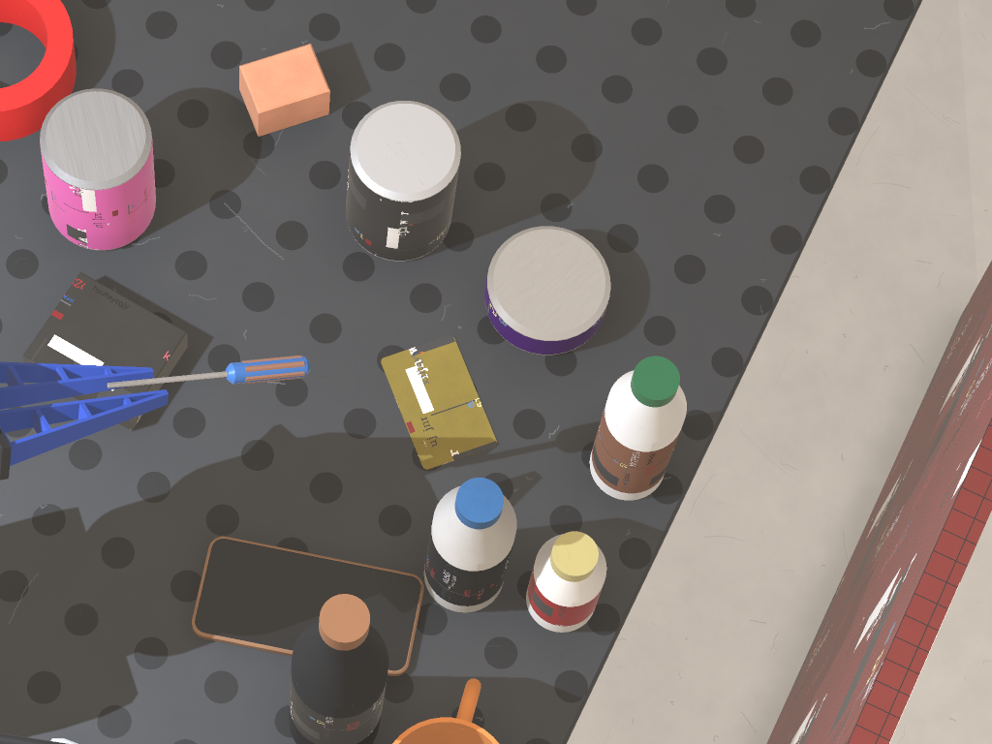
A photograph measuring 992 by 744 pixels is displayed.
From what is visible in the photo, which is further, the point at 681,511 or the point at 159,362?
the point at 681,511

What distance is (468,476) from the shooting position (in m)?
2.186

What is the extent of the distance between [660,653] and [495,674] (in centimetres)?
71.6

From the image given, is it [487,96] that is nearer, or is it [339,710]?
[339,710]

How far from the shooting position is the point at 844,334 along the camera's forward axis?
295.9 centimetres

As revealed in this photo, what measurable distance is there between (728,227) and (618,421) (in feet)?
0.805

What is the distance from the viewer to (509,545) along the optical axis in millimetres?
2056

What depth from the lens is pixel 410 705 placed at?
212.6cm

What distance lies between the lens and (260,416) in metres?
2.190

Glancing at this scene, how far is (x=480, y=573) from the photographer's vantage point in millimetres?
2070

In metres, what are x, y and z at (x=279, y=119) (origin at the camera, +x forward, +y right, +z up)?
(2.250, -0.151, 0.176)

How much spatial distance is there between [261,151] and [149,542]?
0.972 feet

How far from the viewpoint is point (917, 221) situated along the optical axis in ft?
9.862

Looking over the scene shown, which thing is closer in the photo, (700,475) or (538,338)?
(538,338)

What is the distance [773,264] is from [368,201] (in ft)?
0.980

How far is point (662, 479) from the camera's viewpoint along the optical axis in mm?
2189

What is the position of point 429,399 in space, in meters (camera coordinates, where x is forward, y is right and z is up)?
(2.203, -0.045, -0.019)

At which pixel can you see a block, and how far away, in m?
(284, 89), 2.235 m
